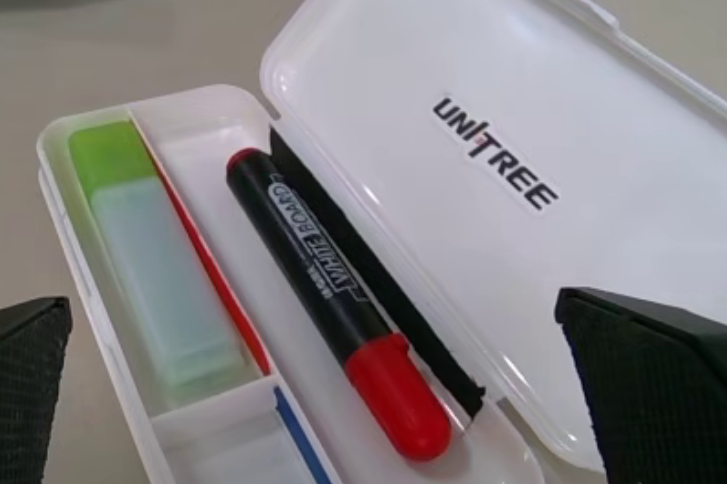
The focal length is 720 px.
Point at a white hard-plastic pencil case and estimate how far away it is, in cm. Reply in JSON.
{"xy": [452, 190], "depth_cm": 21.6}
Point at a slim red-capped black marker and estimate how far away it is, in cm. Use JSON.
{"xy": [340, 304], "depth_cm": 21.5}
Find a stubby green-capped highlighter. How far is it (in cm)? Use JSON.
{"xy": [154, 251], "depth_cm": 23.0}
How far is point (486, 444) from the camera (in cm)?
19.5
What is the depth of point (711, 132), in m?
0.171
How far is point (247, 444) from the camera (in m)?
0.201
